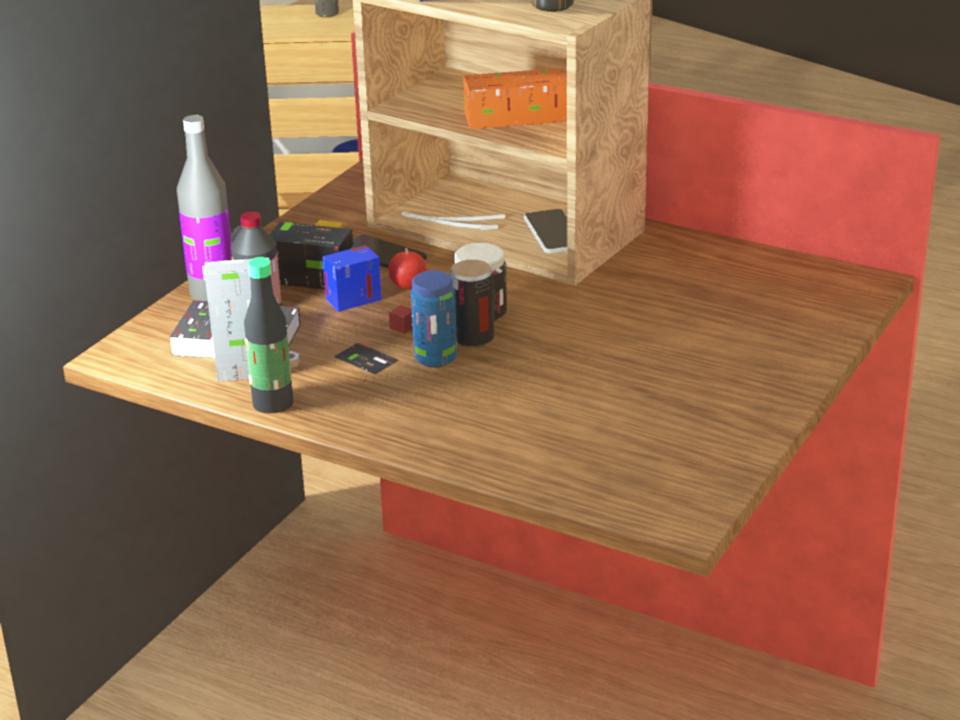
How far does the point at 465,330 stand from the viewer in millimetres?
2721

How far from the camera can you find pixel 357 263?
2.82 metres

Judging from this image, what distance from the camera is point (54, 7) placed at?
2848 millimetres

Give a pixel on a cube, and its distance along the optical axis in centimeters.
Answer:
(401, 319), 276.9 centimeters

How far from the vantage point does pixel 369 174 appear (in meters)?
3.05

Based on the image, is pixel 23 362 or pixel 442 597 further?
pixel 442 597

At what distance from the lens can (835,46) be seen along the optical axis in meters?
5.94

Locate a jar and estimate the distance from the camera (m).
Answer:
(434, 319), 2.641 m

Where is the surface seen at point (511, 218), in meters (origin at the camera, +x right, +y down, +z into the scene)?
(0.054, -0.244, 3.085)

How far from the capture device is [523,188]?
317.4 centimetres

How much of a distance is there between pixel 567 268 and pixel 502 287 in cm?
15.8

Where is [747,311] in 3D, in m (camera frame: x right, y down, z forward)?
(0.420, -0.076, 2.814)

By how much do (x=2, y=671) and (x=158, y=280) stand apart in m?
0.83

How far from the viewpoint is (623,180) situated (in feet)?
9.67

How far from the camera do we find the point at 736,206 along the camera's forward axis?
3005 millimetres

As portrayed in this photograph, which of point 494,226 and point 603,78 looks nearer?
point 603,78

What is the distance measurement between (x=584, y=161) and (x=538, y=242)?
0.758 feet

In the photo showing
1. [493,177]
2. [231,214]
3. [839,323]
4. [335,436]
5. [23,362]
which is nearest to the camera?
[335,436]

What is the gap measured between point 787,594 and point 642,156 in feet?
2.97
